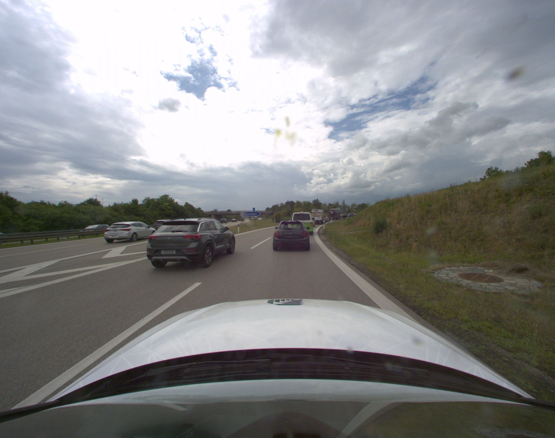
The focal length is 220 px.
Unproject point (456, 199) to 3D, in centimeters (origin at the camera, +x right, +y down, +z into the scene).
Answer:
(1000, -109, 1185)

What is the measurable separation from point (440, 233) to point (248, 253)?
8.82 metres

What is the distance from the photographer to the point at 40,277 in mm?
6080

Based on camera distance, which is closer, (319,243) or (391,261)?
(391,261)

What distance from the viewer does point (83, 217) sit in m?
43.3

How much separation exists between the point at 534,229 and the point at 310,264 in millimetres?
6815

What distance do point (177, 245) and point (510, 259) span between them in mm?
8781

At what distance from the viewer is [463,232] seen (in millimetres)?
8589

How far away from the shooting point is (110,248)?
12.3 m

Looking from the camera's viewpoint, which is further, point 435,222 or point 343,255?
point 435,222

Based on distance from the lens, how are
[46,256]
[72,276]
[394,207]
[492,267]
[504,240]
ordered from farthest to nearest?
1. [394,207]
2. [46,256]
3. [504,240]
4. [72,276]
5. [492,267]

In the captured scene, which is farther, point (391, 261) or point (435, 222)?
point (435, 222)

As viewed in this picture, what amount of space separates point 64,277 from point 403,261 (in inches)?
384

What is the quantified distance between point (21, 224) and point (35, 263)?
36.4 metres

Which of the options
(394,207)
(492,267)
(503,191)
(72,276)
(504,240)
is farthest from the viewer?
(394,207)

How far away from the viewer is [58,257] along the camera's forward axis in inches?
376

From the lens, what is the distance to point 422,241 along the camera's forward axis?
33.1 feet

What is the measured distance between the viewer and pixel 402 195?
2353 cm

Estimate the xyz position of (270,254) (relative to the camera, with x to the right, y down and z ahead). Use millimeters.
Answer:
(-300, 1491, 9148)

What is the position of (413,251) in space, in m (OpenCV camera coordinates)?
(6.25, 1.47, 9.79)

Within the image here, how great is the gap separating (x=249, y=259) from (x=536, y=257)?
8220 millimetres

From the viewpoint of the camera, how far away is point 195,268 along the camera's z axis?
608 centimetres

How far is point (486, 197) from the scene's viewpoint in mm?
9846
